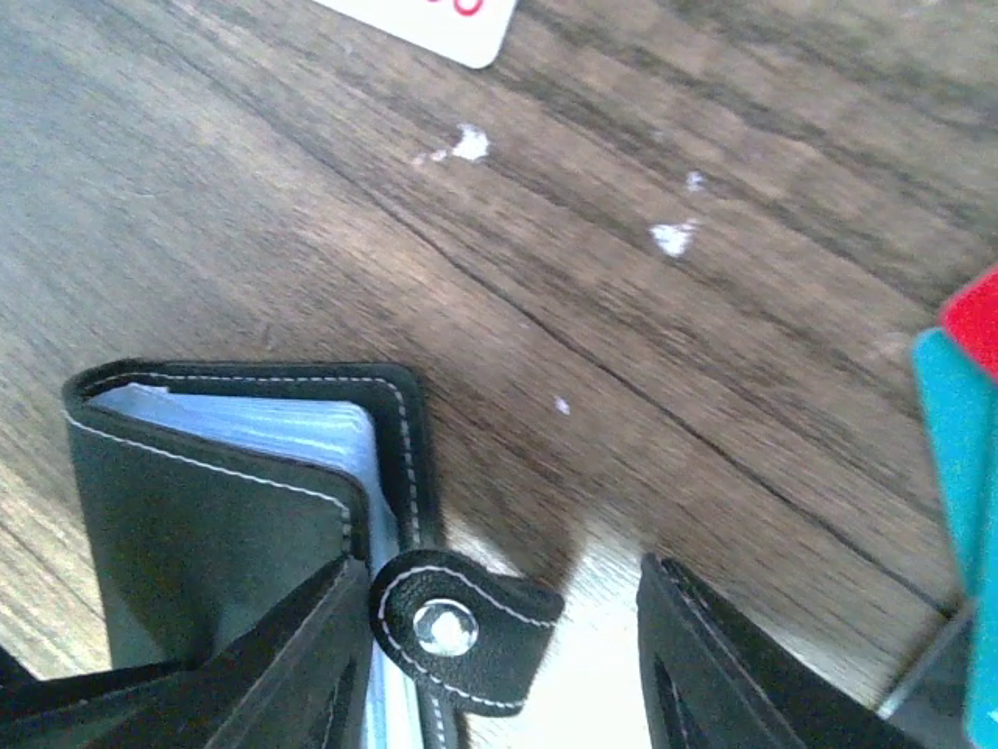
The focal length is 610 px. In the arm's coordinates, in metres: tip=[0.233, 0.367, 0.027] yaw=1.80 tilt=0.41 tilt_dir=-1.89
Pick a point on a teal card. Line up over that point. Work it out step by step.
Teal card: pixel (950, 451)
Where the gripper would land: (506, 594)
Gap right in the picture ≈ 0.058 m
Gap up in the picture ≈ 0.028 m
Picture right, in the arm's axes = (cos(yaw), sin(yaw)) = (cos(1.80), sin(1.80)) = (-0.227, 0.974)
Picture up, in the arm's axes = (-sin(yaw), cos(yaw)) = (-0.974, -0.227)
Move = gap right × picture right + gap up × picture up = 0.058 × (-0.227, 0.974) + 0.028 × (-0.974, -0.227) = (-0.040, 0.050) m
Target = tip + move = (0.233, 0.367) + (-0.040, 0.050) = (0.193, 0.417) m
Length of the move = √((-0.040)² + 0.050²) = 0.064 m
Lined up already (within 0.02 m)? 0.064 ≥ 0.02, so no
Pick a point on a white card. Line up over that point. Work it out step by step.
White card: pixel (428, 24)
Where the gripper would land: (506, 594)
Gap right in the picture ≈ -0.016 m
Gap up in the picture ≈ 0.085 m
Picture right, in the arm's axes = (cos(yaw), sin(yaw)) = (cos(1.80), sin(1.80)) = (-0.227, 0.974)
Picture up, in the arm's axes = (-sin(yaw), cos(yaw)) = (-0.974, -0.227)
Move = gap right × picture right + gap up × picture up = -0.016 × (-0.227, 0.974) + 0.085 × (-0.974, -0.227) = (-0.079, -0.035) m
Target = tip + move = (0.233, 0.367) + (-0.079, -0.035) = (0.154, 0.332) m
Length of the move = √((-0.079)² + (-0.035)²) = 0.086 m
Lined up already (within 0.02 m)? 0.086 ≥ 0.02, so no
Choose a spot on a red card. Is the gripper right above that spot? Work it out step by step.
Red card: pixel (976, 314)
Where the gripper would land: (506, 594)
Gap right in the picture ≈ 0.057 m
Gap up in the picture ≈ 0.046 m
Picture right, in the arm's axes = (cos(yaw), sin(yaw)) = (cos(1.80), sin(1.80)) = (-0.227, 0.974)
Picture up, in the arm's axes = (-sin(yaw), cos(yaw)) = (-0.974, -0.227)
Move = gap right × picture right + gap up × picture up = 0.057 × (-0.227, 0.974) + 0.046 × (-0.974, -0.227) = (-0.058, 0.045) m
Target = tip + move = (0.233, 0.367) + (-0.058, 0.045) = (0.175, 0.412) m
Length of the move = √((-0.058)² + 0.045²) = 0.073 m
Lined up (within 0.02 m)? 0.073 ≥ 0.02, so no
